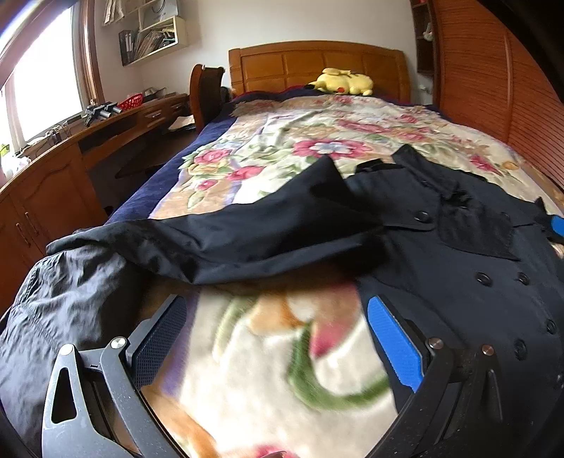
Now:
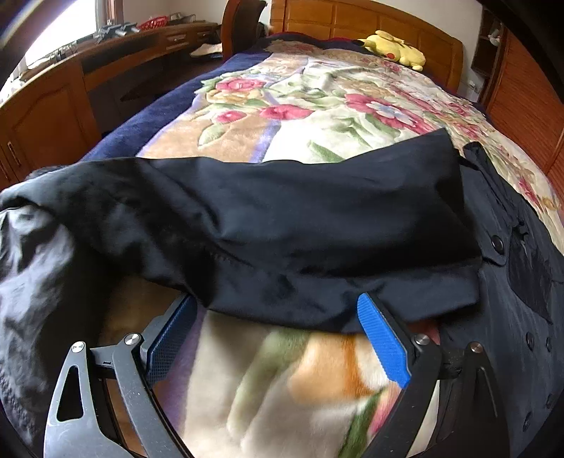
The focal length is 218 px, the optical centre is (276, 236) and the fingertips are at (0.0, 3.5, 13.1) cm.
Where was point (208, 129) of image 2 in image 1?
[192, 196]
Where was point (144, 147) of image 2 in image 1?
[151, 213]
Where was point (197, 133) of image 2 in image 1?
[186, 200]
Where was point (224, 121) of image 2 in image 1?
[203, 188]
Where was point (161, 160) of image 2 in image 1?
[165, 219]
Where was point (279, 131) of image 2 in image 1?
[240, 188]
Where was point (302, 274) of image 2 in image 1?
[247, 261]
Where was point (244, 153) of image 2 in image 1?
[217, 208]
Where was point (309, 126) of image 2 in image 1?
[260, 179]
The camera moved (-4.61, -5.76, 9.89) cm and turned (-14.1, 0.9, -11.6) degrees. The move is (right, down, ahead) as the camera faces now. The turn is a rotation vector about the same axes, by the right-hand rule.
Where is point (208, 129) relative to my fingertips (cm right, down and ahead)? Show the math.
Match in image 1: (192, 196)
Lens distortion: too large to triangulate
Estimated depth ≈ 24.5 cm
Right of the camera ≈ -8.8 cm
Down from the camera ≈ -13.8 cm
From the fingertips = (right, down, depth) − fingertips = (-8.8, -13.8, 24.5) − (0.0, 3.5, 13.1) = (-8.8, -17.3, 11.4) cm
If I closed now, would that point be between the fingertips? no
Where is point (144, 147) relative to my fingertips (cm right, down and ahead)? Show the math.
Match in image 1: (151, 213)
Lens distortion: too large to triangulate
Estimated depth ≈ 21.9 cm
Right of the camera ≈ -16.4 cm
Down from the camera ≈ -11.1 cm
From the fingertips = (right, down, depth) − fingertips = (-16.4, -11.1, 21.9) − (0.0, 3.5, 13.1) = (-16.4, -14.6, 8.8) cm
If I closed now, would that point be between the fingertips? no
